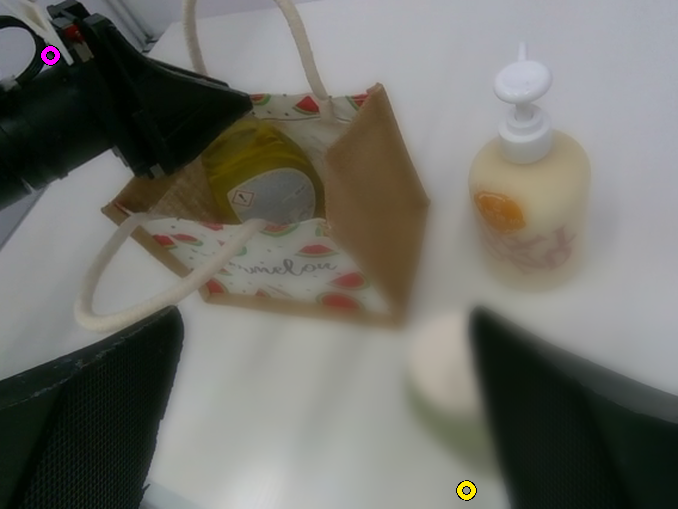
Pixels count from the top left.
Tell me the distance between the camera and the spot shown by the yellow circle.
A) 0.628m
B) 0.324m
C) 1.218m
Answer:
B)
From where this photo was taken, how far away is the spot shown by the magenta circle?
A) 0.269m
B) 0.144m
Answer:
A)
